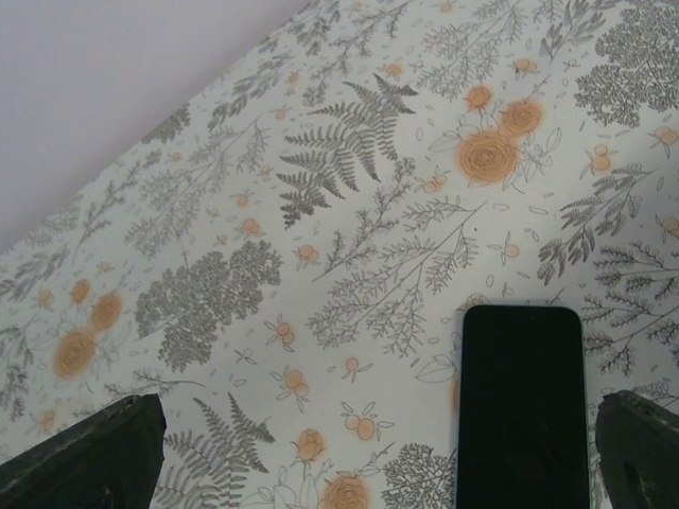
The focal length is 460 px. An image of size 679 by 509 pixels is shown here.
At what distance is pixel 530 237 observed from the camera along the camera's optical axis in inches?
11.90

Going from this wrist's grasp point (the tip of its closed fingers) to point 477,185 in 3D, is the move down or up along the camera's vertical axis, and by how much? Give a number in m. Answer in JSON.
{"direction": "up", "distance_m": 0.085}

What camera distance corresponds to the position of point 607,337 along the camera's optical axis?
0.867 feet

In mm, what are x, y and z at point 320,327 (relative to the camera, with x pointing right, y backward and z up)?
(-13, -327, -51)

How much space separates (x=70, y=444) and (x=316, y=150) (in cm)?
33.7

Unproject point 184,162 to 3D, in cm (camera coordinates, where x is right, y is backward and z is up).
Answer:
(-14.2, -43.1, 8.5)

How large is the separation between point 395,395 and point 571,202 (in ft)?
0.575

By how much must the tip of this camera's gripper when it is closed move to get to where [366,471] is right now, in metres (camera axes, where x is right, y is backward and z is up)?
(0.009, -0.186, -0.099)

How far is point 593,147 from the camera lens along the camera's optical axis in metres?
0.311

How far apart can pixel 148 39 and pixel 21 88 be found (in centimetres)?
10.7

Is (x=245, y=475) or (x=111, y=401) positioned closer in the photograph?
(x=245, y=475)

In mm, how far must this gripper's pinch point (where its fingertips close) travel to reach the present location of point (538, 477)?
201

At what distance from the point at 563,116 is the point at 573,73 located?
0.040 m

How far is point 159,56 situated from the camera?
0.428 m

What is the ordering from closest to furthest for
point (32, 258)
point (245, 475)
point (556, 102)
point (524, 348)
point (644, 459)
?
point (644, 459), point (524, 348), point (245, 475), point (556, 102), point (32, 258)

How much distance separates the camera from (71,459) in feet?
0.235

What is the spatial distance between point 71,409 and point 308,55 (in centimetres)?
36.2

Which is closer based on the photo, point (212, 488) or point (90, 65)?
point (212, 488)

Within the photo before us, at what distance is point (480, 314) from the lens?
0.285m

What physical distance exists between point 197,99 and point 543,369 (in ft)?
1.290

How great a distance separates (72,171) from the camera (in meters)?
0.457

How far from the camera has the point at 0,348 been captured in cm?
41.5

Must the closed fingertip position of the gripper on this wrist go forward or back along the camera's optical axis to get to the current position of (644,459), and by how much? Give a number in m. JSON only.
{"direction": "back", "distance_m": 0.021}

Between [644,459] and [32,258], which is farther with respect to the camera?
[32,258]

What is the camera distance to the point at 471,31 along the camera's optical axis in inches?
15.12

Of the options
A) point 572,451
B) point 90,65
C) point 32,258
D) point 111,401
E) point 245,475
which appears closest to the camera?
point 572,451

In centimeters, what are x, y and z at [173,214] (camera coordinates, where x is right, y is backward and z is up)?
(-14.5, -41.1, 3.5)
